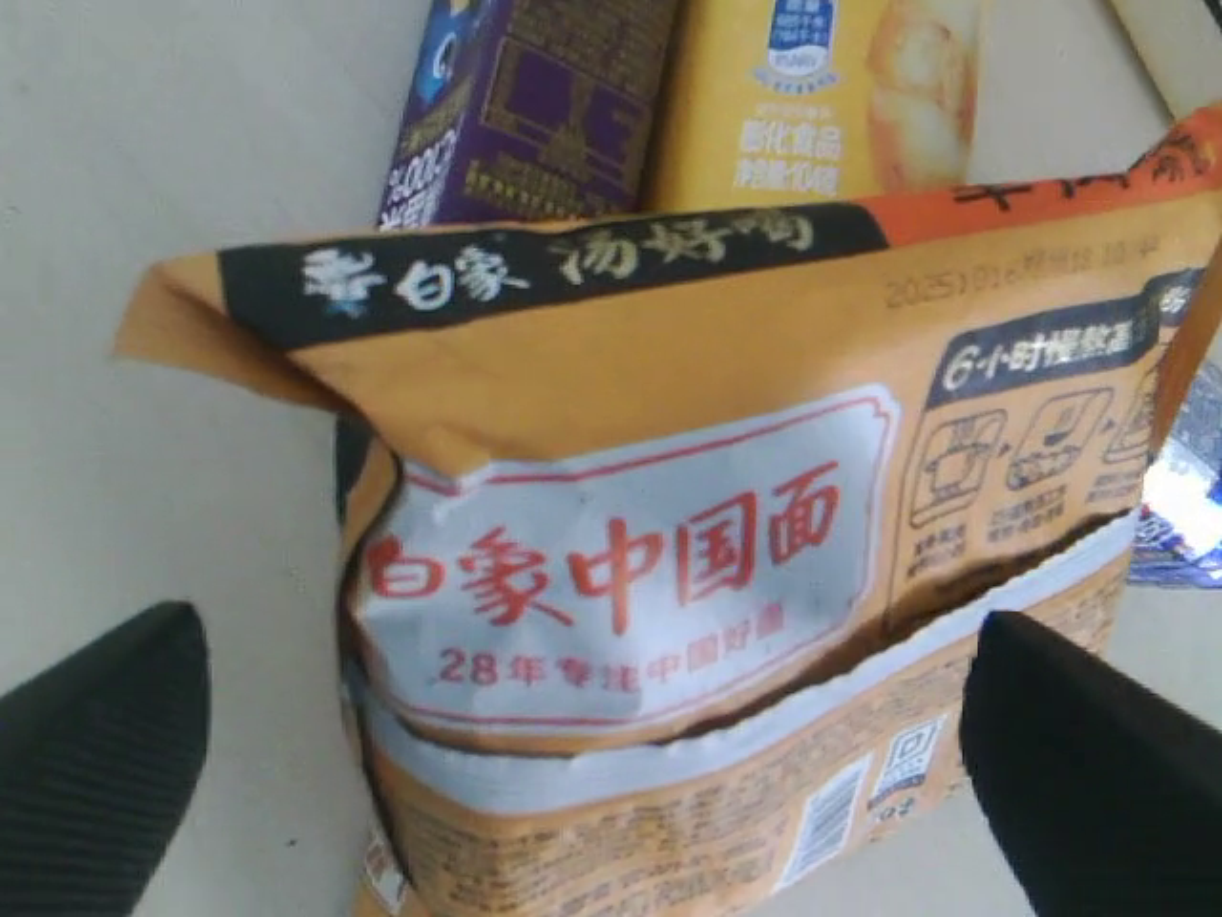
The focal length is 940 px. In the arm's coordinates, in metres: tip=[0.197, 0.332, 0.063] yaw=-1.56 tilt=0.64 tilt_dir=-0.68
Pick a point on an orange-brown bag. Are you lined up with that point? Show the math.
Orange-brown bag: pixel (631, 478)
Going straight down, the gripper lands at: (603, 668)
Error right in the image ≈ -0.009 m, after correcting for the viewing angle (in raw pixels, the point is right of the landing spot)
Error up in the image ≈ 0.023 m
Image right, in the arm's axes = (cos(yaw), sin(yaw)) = (cos(-1.56), sin(-1.56)) = (0.011, -1.000)
Image up, in the arm's axes = (-sin(yaw), cos(yaw)) = (1.000, 0.011)
Move = error right · image right + error up · image up = -0.009 · (0.011, -1.000) + 0.023 · (1.000, 0.011) = (0.023, 0.009) m
Goal = tip + move = (0.197, 0.332) + (0.023, 0.009) = (0.220, 0.341) m
Distance to move = √(0.023² + 0.009²) = 0.025 m
Lined up (within 0.02 m)? 0.025 ≥ 0.02, so no
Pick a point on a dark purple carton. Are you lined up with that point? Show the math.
Dark purple carton: pixel (526, 106)
Going straight down, the gripper lands at: (603, 668)
Error right in the image ≈ -0.007 m
Error up in the image ≈ 0.080 m
Image right, in the arm's axes = (cos(yaw), sin(yaw)) = (cos(-1.56), sin(-1.56)) = (0.011, -1.000)
Image up, in the arm's axes = (-sin(yaw), cos(yaw)) = (1.000, 0.011)
Move = error right · image right + error up · image up = -0.007 · (0.011, -1.000) + 0.080 · (1.000, 0.011) = (0.080, 0.008) m
Goal = tip + move = (0.197, 0.332) + (0.080, 0.008) = (0.277, 0.340) m
Distance to move = √(0.080² + 0.008²) = 0.080 m
Lined up (within 0.02 m)? 0.080 ≥ 0.02, so no
